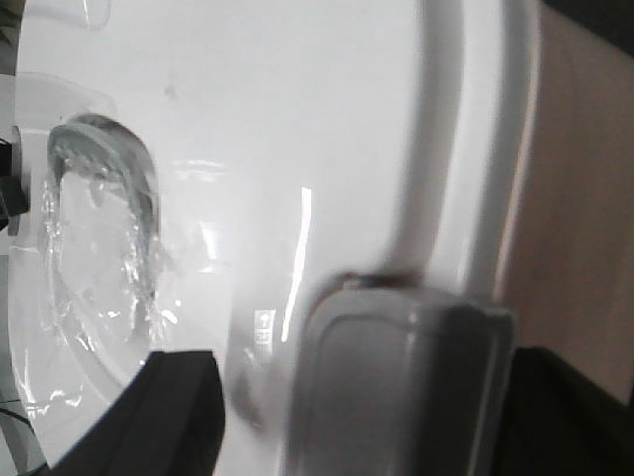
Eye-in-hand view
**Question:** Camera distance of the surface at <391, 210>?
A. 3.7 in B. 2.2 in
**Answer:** A

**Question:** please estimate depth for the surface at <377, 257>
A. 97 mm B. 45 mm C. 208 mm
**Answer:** A

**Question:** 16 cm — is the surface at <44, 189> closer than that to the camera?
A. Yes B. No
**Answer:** B

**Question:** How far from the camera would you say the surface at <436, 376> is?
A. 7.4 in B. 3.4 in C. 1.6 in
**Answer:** B

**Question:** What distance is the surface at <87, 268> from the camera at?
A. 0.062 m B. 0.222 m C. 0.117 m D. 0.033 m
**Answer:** B

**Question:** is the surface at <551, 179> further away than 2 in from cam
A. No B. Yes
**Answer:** B

